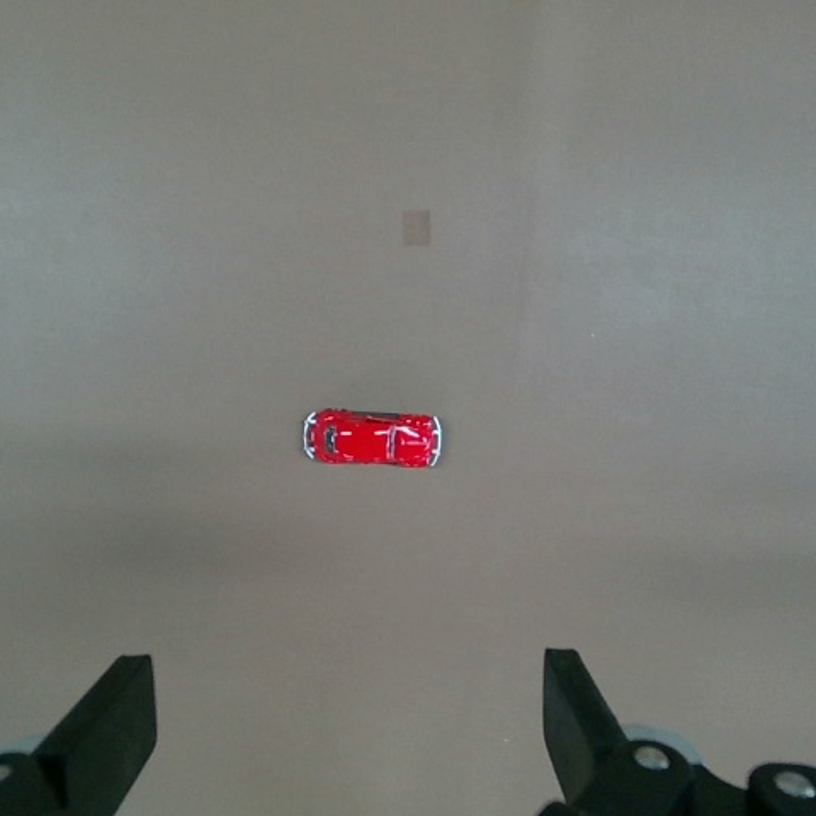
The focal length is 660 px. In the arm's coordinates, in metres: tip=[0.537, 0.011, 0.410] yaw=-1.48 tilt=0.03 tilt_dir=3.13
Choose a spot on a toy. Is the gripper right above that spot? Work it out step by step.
Toy: at (374, 436)
Spot straight below the gripper: (384, 433)
Error right in the image ≈ -0.008 m
Error up in the image ≈ -0.002 m
Image right, in the arm's axes = (cos(yaw), sin(yaw)) = (cos(-1.48), sin(-1.48)) = (0.091, -0.996)
Image up, in the arm's axes = (-sin(yaw), cos(yaw)) = (0.996, 0.091)
Move = error right × image right + error up × image up = -0.008 × (0.091, -0.996) + (-0.002) × (0.996, 0.091) = (-0.003, 0.008) m
New position = tip + move = (0.537, 0.011) + (-0.003, 0.008) = (0.534, 0.019) m
Distance to move = √((-0.003)² + 0.008²) = 0.009 m
Lined up (within 0.02 m)? 0.009 < 0.02, so yes
